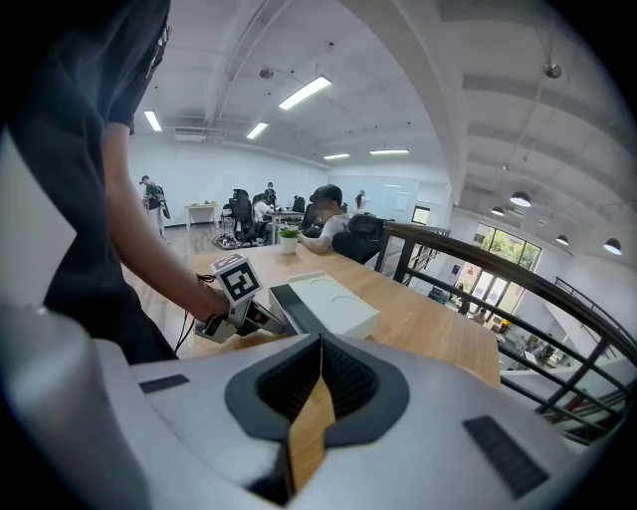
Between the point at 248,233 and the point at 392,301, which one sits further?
the point at 248,233

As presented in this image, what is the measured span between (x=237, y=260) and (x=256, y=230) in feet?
8.38

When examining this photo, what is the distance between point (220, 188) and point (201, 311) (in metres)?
5.54

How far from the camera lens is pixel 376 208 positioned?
522.4 cm

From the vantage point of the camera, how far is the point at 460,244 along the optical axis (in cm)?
57.8

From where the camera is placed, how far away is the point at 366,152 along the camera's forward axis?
5.04m

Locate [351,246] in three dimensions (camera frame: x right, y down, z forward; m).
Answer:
(0.224, -0.087, 1.085)

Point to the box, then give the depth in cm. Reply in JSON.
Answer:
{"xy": [333, 305], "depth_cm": 37.9}

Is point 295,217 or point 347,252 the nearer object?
point 347,252

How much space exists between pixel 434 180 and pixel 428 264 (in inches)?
118.26

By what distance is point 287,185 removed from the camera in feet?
17.90

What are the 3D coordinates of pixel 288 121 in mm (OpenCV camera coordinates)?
(-1030, -4285, 3685)

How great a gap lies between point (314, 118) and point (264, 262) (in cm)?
507.1

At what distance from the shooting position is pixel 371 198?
17.294 feet

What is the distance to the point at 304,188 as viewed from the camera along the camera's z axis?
5880 millimetres

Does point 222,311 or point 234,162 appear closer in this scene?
point 222,311

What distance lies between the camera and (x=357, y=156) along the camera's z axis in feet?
17.40

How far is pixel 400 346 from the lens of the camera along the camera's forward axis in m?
0.35
